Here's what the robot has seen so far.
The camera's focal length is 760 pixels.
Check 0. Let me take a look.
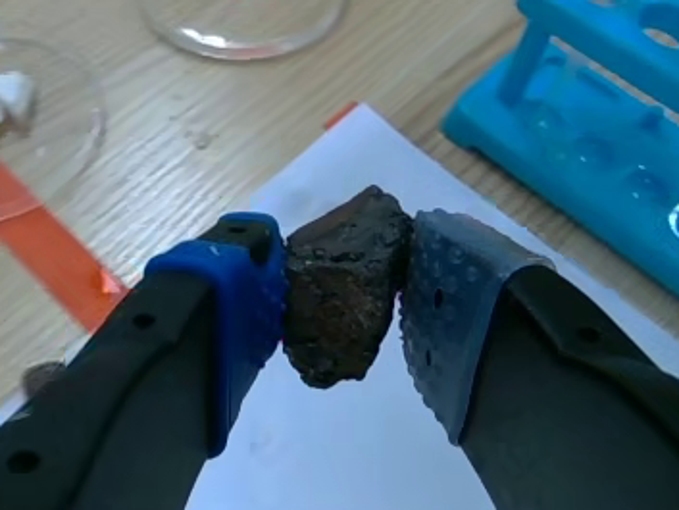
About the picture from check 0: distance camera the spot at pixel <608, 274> about 26.9 centimeters
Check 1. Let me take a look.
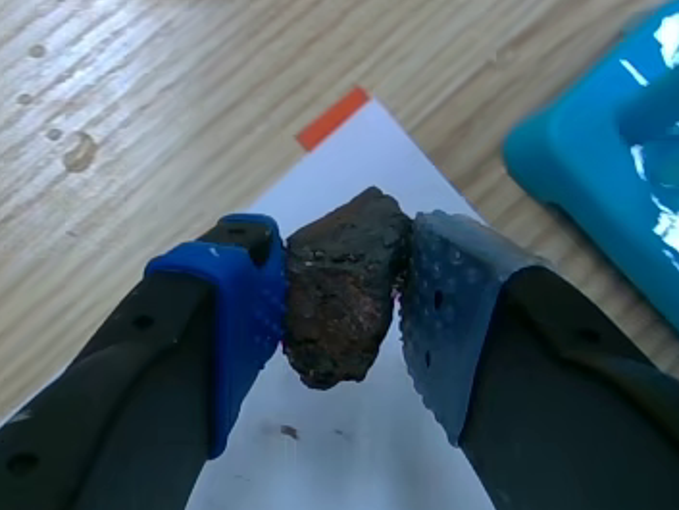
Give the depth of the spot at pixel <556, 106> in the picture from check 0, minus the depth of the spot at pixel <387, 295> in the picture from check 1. 15.3 centimeters
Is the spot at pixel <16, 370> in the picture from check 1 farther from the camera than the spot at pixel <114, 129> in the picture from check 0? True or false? false
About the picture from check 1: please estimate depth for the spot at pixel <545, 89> about 17.6 centimeters
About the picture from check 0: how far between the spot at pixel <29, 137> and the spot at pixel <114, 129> about 3.2 centimeters
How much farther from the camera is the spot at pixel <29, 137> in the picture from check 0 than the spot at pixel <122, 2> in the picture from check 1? 11.3 centimeters
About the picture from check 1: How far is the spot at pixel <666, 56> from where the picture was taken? about 16.6 centimeters
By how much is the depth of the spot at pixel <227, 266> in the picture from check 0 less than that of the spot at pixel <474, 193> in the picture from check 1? 5.2 centimeters
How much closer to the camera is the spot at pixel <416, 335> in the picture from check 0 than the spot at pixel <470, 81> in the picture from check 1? 2.7 centimeters
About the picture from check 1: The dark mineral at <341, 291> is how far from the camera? about 12.9 centimeters
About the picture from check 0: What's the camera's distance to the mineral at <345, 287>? about 13.8 centimeters
